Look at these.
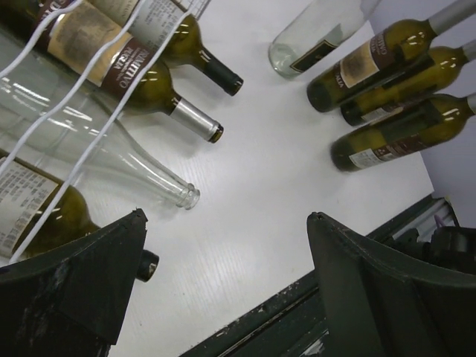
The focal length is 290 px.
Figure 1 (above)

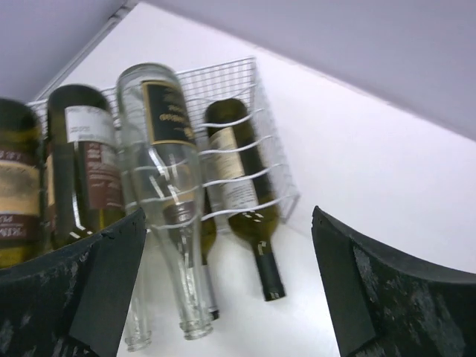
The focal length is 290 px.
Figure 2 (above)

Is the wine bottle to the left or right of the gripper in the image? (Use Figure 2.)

left

